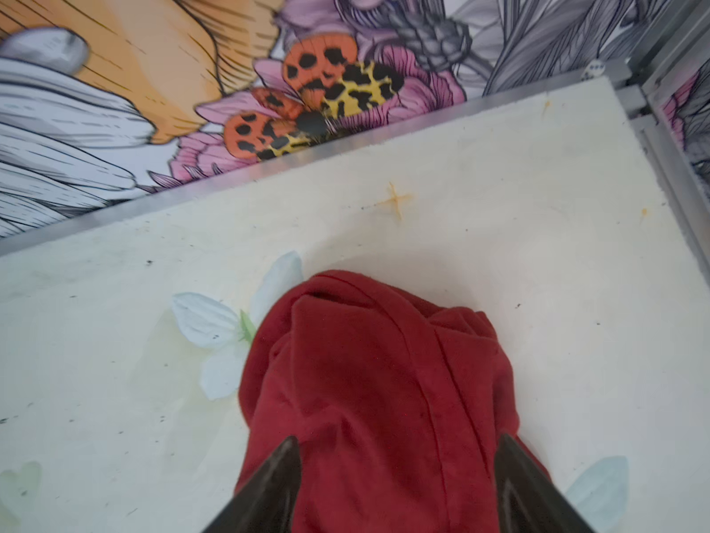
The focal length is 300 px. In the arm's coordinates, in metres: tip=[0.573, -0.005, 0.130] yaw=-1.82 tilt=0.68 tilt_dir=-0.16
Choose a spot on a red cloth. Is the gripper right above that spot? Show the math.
Red cloth: at (376, 374)
Spot straight below the gripper: (401, 418)
Offset right in the picture ≈ -0.012 m
Offset up in the picture ≈ 0.019 m
Picture right, in the arm's axes = (cos(yaw), sin(yaw)) = (cos(-1.82), sin(-1.82)) = (-0.247, -0.969)
Picture up, in the arm's axes = (-sin(yaw), cos(yaw)) = (0.969, -0.247)
Move = offset right × picture right + offset up × picture up = -0.012 × (-0.247, -0.969) + 0.019 × (0.969, -0.247) = (0.021, 0.007) m
Target = tip + move = (0.573, -0.005) + (0.021, 0.007) = (0.594, 0.002) m
Distance to move = √(0.021² + 0.007²) = 0.022 m
Lined up (within 0.02 m)? 0.022 ≥ 0.02, so no
